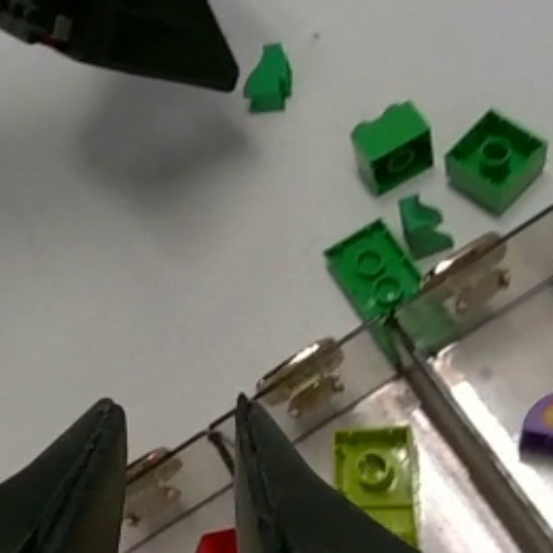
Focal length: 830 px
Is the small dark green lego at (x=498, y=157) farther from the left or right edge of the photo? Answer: left
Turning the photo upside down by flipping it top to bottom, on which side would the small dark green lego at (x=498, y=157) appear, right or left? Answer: right
